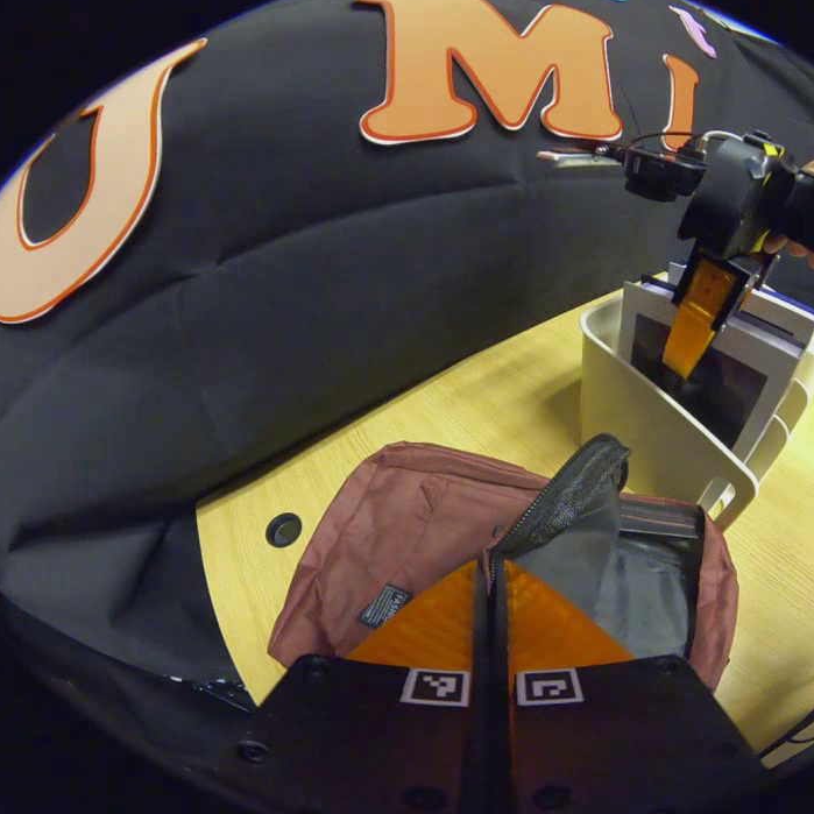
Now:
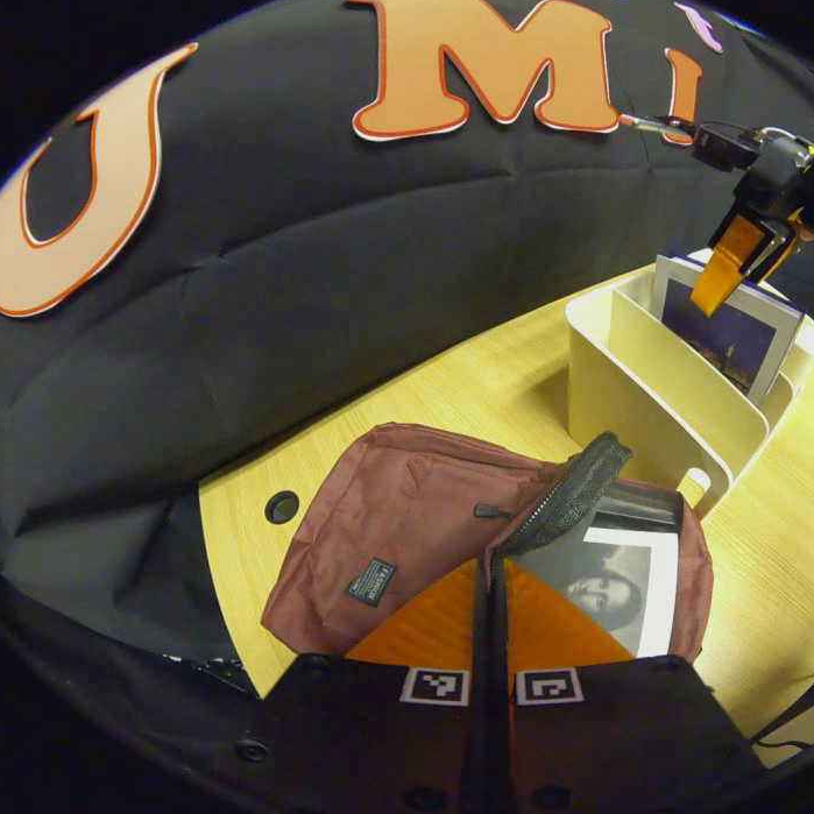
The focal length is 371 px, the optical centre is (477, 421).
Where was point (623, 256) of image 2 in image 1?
[625, 271]
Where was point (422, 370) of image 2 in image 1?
[426, 387]
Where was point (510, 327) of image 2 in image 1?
[515, 343]
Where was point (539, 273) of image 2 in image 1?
[545, 285]
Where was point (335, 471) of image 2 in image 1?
[343, 492]
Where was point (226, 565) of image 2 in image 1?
[226, 589]
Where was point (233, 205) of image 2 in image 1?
[235, 209]
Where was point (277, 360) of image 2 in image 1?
[278, 375]
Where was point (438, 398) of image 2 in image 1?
[445, 417]
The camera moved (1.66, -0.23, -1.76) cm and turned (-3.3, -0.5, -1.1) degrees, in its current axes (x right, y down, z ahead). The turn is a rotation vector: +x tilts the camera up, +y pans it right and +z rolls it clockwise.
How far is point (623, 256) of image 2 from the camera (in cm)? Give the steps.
In image 1: (625, 271)
Lens distortion: too large to triangulate
Depth by eye ≈ 64.6 cm
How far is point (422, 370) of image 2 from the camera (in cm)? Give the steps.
In image 1: (426, 387)
Lens distortion: small
Without the rotation = (426, 387) rotated by (3.3, 0.5, 1.1) degrees = (430, 364)
Disparity in x = 430 - 422 = 8 px, too small to triangulate
Depth by eye ≈ 59.8 cm
